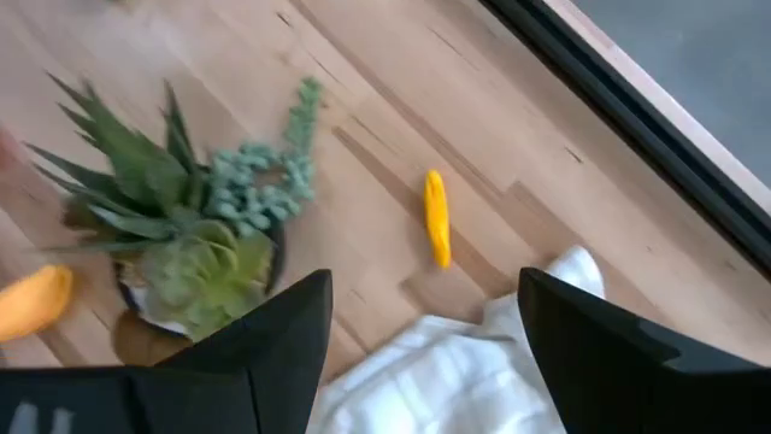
Input: If the banana at pixel (36, 297) and the spiky plant at pixel (205, 270) were packed into a tray keeping their left-to-right order from the photo, which end would the spiky plant at pixel (205, 270) go in, right or left?
Output: Right
Input: If a pointer moved straight across the picture from right to left, would it pass the spiky plant at pixel (205, 270) before the banana at pixel (36, 297)?
Output: Yes
